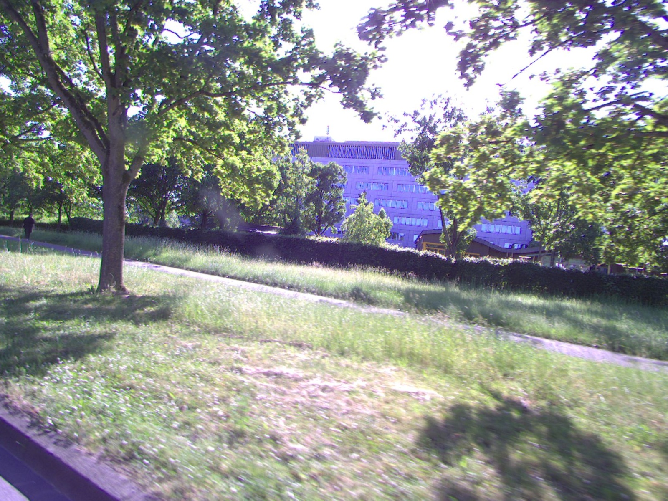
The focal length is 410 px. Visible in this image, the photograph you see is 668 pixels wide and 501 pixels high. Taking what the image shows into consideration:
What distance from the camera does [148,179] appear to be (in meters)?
39.9

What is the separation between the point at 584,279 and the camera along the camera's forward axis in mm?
26604

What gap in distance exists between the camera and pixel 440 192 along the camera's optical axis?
27.5 feet

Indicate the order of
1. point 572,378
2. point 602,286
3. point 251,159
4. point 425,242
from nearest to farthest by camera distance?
point 572,378 < point 251,159 < point 602,286 < point 425,242

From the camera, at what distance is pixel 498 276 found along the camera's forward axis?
28.4 metres

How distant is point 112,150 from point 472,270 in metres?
24.7

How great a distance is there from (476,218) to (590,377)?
3.77 metres

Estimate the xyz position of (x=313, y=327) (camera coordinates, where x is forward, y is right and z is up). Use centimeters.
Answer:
(684, -35, -124)

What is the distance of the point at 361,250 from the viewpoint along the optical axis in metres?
30.5

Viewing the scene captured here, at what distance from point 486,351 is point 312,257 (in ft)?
84.7

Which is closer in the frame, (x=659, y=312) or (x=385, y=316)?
(x=385, y=316)

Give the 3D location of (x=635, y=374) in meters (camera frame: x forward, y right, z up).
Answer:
(5.56, 3.95, -1.58)

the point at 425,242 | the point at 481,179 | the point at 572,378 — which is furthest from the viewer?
the point at 425,242

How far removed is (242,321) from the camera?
260 inches

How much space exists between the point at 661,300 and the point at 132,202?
50908mm

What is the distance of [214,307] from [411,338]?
3.45 m

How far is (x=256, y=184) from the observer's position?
11.6 meters

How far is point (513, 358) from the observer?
6.42 m

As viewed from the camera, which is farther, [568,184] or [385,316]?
[568,184]

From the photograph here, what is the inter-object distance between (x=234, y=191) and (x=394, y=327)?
329 inches

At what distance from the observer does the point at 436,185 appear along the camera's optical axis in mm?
8272

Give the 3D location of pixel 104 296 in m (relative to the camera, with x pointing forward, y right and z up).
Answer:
(8.06, -4.61, -0.89)
